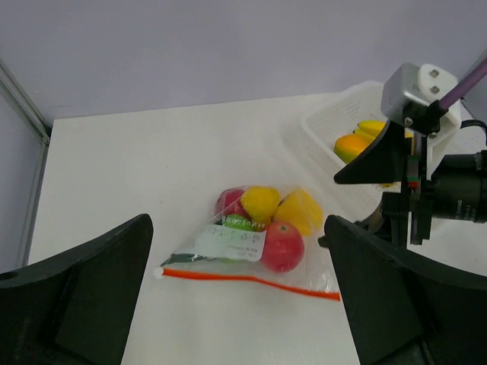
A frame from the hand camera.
TCP lateral offset to the white label at 228,242 - left by 25 mm
the white label at 228,242 ahead of fingertips along the gripper's pointing direction - 159 mm
